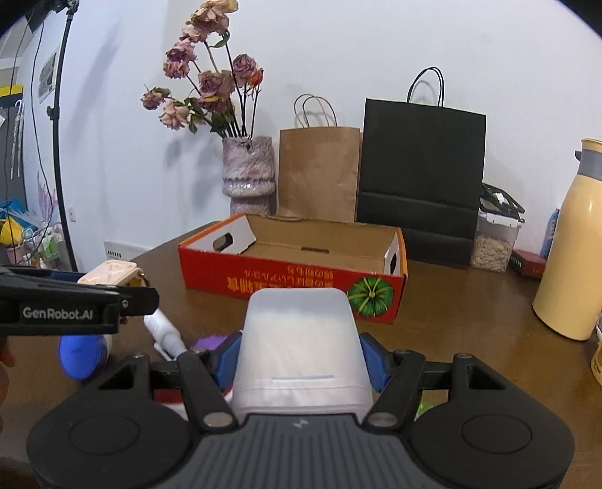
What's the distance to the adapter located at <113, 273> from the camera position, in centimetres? The adapter located at <113, 273> lies at roughly 15.9 centimetres from the camera.
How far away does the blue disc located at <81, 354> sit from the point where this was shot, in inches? Relative to the camera, the blue disc located at <81, 354> sits at a depth of 8.5 inches.
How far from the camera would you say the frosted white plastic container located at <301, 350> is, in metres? The frosted white plastic container located at <301, 350> sits 0.115 metres from the camera.
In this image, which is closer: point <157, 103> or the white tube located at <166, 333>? When point <157, 103> and the white tube located at <166, 333> are compared by distance to the camera, the closer is the white tube located at <166, 333>.
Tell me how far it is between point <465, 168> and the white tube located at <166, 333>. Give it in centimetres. The real-world distance between point <465, 168> and the white tube located at <166, 333> is approximately 56.2 centimetres.
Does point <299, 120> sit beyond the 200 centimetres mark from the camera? No.
